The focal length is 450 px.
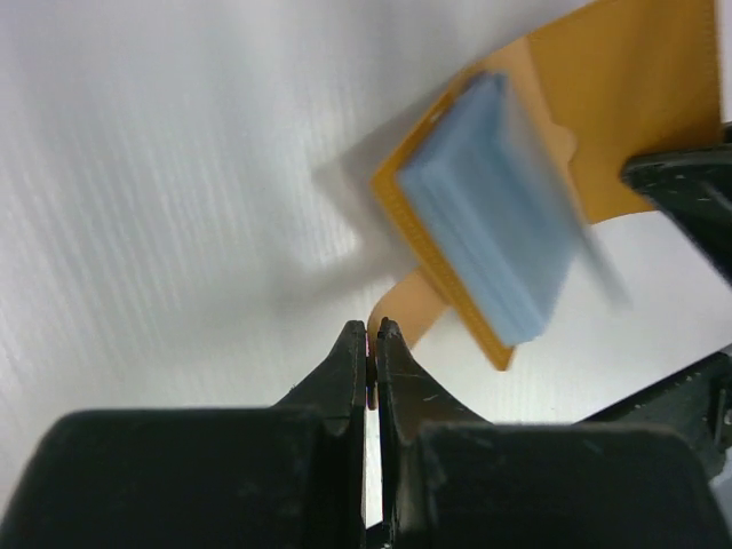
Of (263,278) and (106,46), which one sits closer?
(106,46)

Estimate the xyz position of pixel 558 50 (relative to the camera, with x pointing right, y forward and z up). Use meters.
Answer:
(0.076, 0.179, 0.091)

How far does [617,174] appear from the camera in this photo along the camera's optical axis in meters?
0.20

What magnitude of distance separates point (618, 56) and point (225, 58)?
5.76 inches

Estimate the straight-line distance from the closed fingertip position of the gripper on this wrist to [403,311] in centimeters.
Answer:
1.6

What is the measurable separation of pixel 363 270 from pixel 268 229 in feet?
0.14

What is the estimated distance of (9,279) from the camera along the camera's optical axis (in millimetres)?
134

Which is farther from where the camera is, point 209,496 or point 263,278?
point 263,278

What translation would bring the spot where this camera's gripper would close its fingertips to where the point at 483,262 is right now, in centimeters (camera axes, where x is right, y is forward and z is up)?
(3.9, 1.1, 2.4)

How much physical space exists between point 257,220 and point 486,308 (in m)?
0.09

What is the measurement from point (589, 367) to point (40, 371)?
0.27 metres

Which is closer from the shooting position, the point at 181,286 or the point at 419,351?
the point at 181,286

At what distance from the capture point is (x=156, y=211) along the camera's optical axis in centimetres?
14.6

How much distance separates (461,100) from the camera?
16.6 cm

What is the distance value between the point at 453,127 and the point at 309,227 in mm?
64

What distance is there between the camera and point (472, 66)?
0.592 ft

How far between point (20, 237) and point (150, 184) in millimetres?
40

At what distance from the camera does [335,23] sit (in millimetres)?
156

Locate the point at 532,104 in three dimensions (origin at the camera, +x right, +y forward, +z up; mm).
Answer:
(69, 190, 73)

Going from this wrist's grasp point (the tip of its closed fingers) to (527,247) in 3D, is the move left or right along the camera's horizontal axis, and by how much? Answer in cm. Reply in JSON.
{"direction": "right", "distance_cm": 6.0}

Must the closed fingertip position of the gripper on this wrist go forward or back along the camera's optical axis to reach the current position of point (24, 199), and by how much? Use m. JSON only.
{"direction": "back", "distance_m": 0.019}

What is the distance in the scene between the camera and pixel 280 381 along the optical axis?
0.18 meters

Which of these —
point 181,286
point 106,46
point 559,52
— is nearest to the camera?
point 106,46

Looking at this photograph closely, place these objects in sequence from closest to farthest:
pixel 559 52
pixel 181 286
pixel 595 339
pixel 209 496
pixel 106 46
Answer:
pixel 209 496
pixel 106 46
pixel 181 286
pixel 559 52
pixel 595 339

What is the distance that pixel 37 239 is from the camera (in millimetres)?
134

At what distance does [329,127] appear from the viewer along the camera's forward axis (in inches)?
6.47

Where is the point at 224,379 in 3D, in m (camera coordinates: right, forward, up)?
(-0.057, 0.171, -0.040)
